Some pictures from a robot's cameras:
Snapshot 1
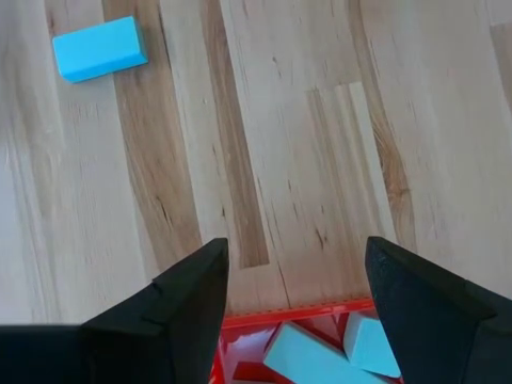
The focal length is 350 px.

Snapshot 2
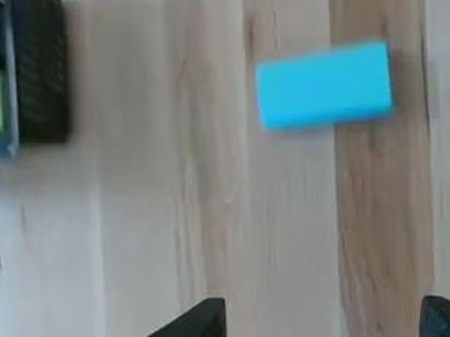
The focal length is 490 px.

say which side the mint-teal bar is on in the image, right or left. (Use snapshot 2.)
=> right
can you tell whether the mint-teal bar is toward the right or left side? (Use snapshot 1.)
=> left
